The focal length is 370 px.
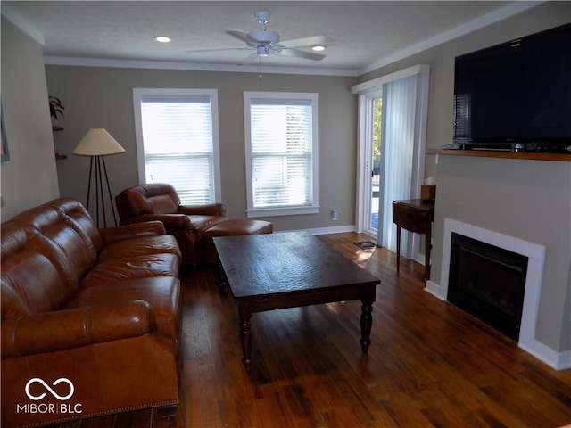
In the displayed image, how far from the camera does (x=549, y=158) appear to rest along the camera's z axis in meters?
2.16

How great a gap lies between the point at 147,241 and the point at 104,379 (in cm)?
170

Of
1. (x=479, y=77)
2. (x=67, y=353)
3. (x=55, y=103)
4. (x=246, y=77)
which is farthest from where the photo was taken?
(x=246, y=77)

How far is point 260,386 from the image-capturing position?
6.89ft

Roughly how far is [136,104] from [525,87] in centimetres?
413

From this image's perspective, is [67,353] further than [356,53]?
No

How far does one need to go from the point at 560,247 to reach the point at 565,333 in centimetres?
52

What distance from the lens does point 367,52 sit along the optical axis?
4.28 meters

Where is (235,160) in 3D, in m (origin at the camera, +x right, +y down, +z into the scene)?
(-0.68, -0.73, 5.11)

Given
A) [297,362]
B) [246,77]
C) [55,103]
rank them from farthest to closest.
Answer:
1. [246,77]
2. [55,103]
3. [297,362]

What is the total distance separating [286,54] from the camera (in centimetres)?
313

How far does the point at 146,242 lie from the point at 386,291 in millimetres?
2217

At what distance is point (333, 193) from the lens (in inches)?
222

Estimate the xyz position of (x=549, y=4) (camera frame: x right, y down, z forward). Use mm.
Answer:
(1873, -1493, 2627)

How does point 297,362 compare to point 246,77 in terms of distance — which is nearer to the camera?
point 297,362

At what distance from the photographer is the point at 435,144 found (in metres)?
3.89

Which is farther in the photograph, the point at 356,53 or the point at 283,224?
the point at 283,224

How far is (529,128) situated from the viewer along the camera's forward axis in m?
2.43

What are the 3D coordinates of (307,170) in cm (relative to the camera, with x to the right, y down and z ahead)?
(33, -64, 550)

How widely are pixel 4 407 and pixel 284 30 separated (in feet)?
10.8

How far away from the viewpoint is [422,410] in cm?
190

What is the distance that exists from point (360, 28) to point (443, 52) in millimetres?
951

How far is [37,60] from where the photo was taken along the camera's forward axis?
11.0ft
